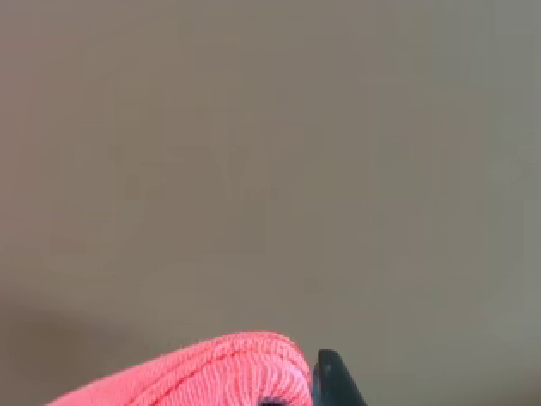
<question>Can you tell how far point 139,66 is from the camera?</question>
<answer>The depth is 29.7 cm.</answer>
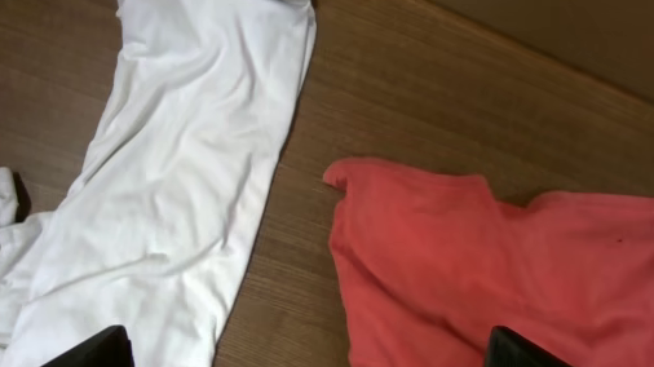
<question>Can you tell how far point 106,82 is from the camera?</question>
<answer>The depth is 30.7 cm.</answer>
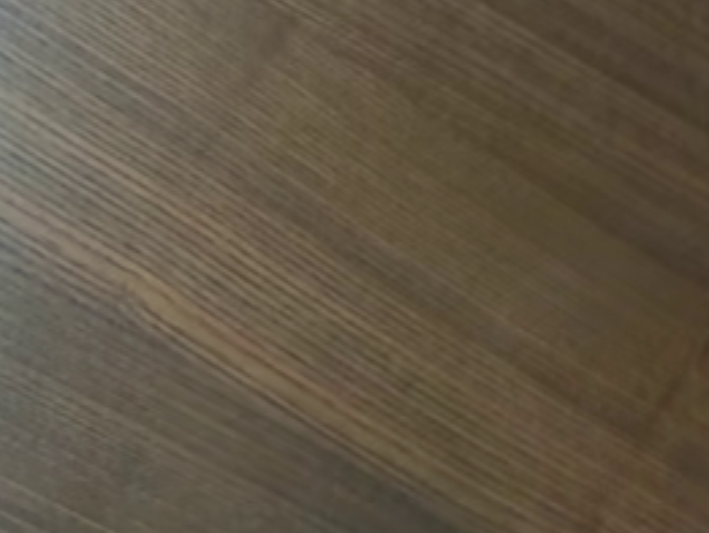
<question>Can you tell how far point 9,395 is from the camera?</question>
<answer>The depth is 23.5 cm.</answer>
